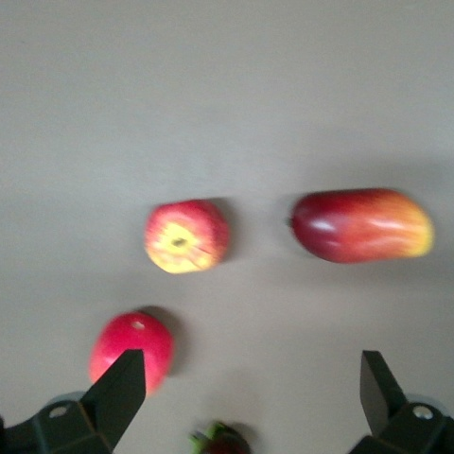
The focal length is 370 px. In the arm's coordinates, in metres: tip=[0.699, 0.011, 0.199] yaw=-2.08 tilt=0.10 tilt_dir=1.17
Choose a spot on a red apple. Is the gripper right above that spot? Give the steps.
Red apple: pixel (132, 330)
Going straight down, the gripper lands at: (285, 273)
Gap right in the image ≈ -0.138 m
Gap up in the image ≈ -0.044 m
Image right, in the arm's axes = (cos(yaw), sin(yaw)) = (cos(-2.08), sin(-2.08)) = (-0.487, -0.873)
Image up, in the arm's axes = (-sin(yaw), cos(yaw)) = (0.873, -0.487)
Move = gap right · image right + gap up · image up = -0.138 · (-0.487, -0.873) + (-0.044) · (0.873, -0.487) = (0.029, 0.142) m
Goal = tip + move = (0.699, 0.011) + (0.029, 0.142) = (0.728, 0.153) m
Distance to move = √(0.029² + 0.142²) = 0.145 m
Lined up (within 0.02 m)? 0.145 ≥ 0.02, so no
